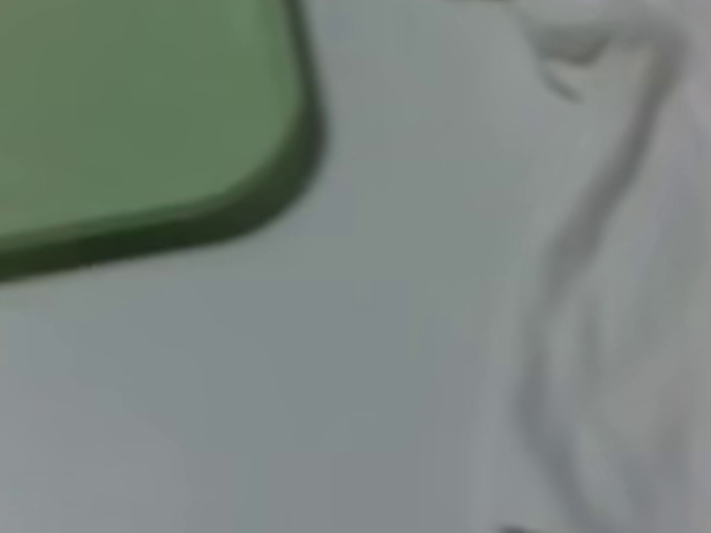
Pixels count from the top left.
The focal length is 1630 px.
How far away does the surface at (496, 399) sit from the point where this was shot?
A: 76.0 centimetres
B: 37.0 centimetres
B
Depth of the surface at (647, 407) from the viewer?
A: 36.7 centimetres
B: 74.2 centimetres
A
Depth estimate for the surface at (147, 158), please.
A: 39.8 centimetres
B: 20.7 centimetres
A
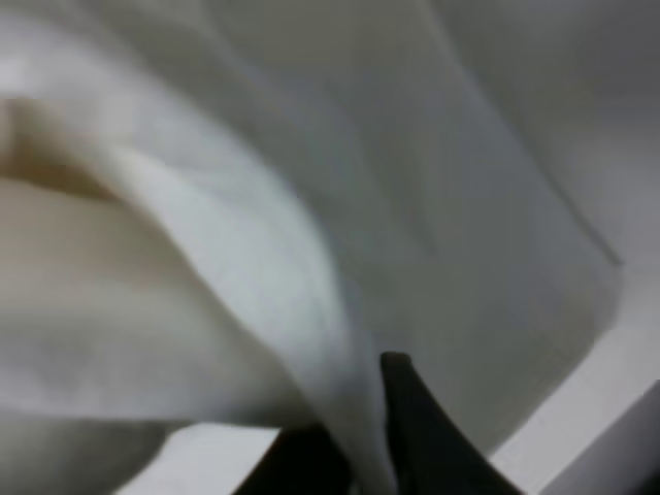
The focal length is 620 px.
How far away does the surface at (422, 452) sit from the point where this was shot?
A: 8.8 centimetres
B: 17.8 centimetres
A
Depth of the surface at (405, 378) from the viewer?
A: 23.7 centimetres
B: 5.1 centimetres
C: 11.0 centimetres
C
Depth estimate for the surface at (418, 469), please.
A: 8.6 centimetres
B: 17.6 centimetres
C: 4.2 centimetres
A
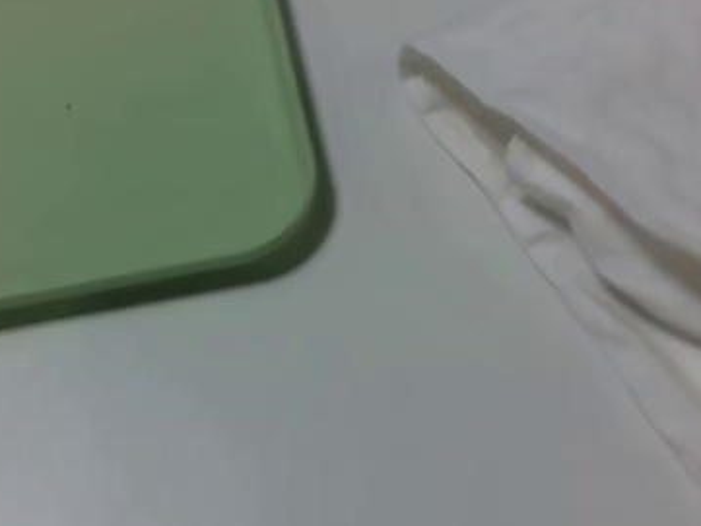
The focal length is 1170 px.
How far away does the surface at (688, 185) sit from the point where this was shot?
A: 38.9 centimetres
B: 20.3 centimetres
A
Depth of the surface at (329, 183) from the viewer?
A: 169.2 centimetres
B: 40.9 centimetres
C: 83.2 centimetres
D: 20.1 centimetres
B
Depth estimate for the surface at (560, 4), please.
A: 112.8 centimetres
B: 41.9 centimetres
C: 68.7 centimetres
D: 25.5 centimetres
B
